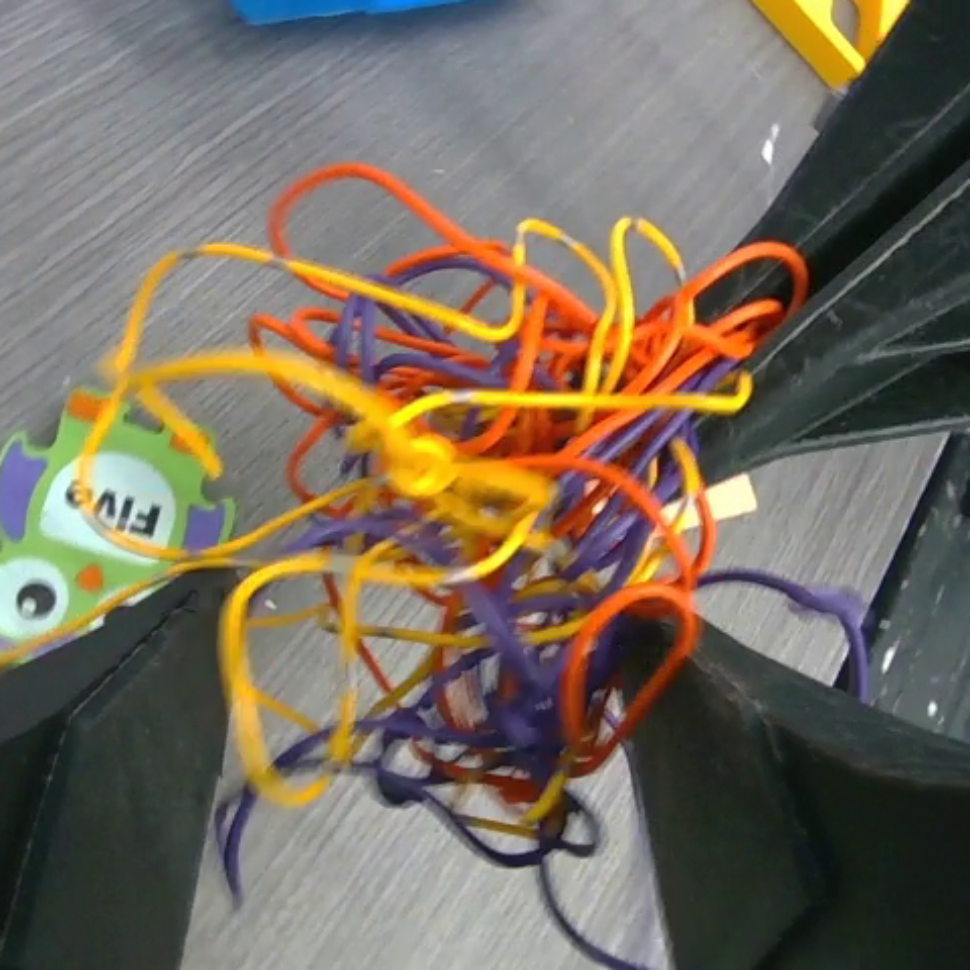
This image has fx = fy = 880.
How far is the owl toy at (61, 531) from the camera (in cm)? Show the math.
True size: about 4.2 cm
Opposite edges: (10, 439), (101, 601)
Apparent size = sqrt((101 - 10)^2 + (601 - 439)^2) = 186 px
Depth = focal length * true size / apparent size = 880 * 4.2 / 186 = 19.9 cm
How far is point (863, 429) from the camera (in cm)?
15.5
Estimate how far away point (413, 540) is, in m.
0.116
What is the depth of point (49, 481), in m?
0.199
